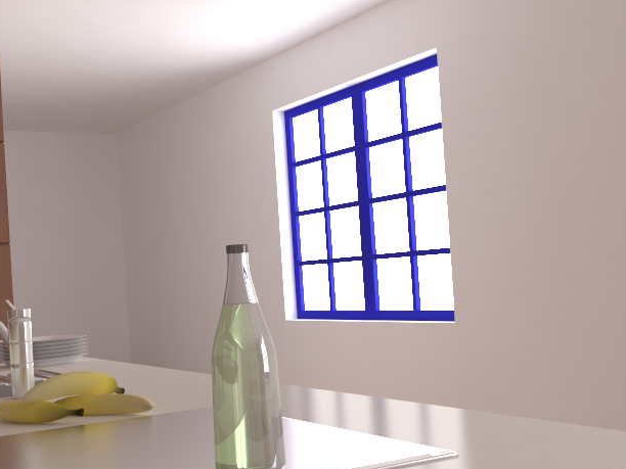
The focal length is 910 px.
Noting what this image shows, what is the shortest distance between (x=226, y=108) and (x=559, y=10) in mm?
3213

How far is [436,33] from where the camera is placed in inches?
188

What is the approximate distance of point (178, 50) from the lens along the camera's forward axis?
583 cm

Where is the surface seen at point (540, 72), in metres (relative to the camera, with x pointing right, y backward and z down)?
(1.02, -4.17, -0.73)

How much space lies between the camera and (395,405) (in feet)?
4.41

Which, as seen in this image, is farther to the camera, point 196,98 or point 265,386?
point 196,98

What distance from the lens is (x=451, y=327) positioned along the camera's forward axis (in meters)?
4.73

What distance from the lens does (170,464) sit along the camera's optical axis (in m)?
0.97

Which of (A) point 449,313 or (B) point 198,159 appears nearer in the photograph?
(A) point 449,313

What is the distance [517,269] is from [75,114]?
15.2 feet

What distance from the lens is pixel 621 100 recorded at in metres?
3.81

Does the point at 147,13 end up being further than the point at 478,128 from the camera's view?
Yes

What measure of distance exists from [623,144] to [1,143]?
2.52m

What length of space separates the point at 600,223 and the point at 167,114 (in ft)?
15.2

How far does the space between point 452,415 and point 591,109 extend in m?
2.99

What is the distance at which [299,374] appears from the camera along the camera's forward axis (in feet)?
19.7

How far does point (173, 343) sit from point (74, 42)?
3.14 metres

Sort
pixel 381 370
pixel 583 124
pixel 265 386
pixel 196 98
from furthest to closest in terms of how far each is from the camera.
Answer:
1. pixel 196 98
2. pixel 381 370
3. pixel 583 124
4. pixel 265 386

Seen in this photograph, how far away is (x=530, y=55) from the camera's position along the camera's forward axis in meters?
4.22

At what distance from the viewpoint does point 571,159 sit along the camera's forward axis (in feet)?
13.2

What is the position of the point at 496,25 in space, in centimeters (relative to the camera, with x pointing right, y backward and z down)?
(87, -440, -100)

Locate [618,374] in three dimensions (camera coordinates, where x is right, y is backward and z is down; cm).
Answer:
(128, -385, 59)

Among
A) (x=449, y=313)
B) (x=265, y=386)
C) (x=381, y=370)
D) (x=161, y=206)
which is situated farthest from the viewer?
(x=161, y=206)
